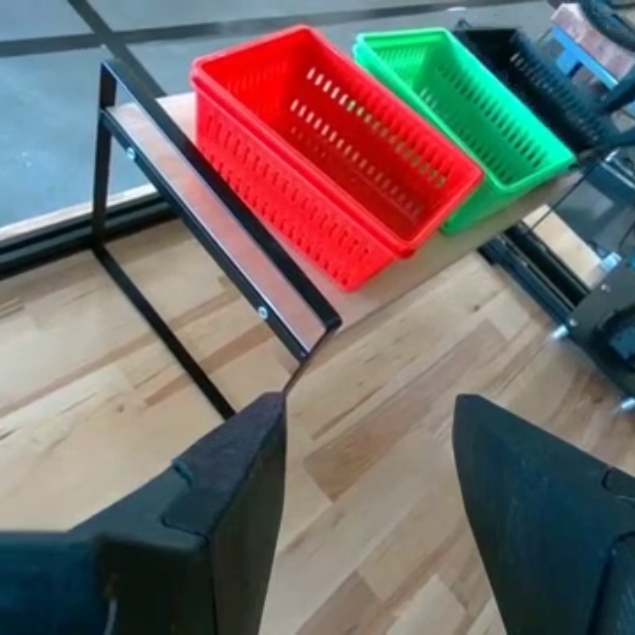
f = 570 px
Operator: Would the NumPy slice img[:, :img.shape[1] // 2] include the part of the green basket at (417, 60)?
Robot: No
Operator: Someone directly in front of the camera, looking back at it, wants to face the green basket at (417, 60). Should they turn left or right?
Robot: Left
